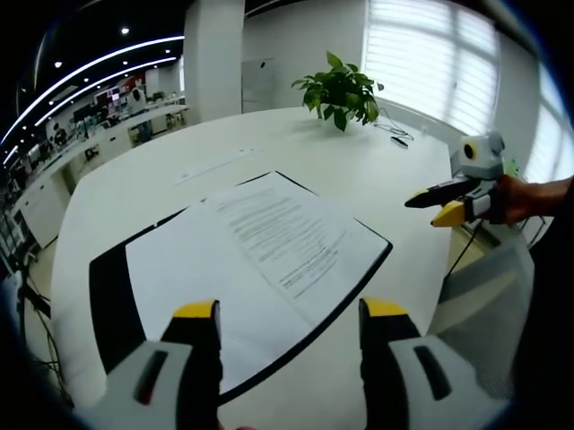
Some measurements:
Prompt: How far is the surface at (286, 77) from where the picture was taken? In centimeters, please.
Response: 234.4

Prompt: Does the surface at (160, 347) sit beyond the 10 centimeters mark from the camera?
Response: No.

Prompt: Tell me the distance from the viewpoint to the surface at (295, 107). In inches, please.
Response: 50.5

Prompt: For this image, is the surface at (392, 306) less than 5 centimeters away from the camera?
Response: No.

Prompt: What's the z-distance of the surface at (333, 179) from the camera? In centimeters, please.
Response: 44.8

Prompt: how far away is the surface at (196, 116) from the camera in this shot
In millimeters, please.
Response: 2301

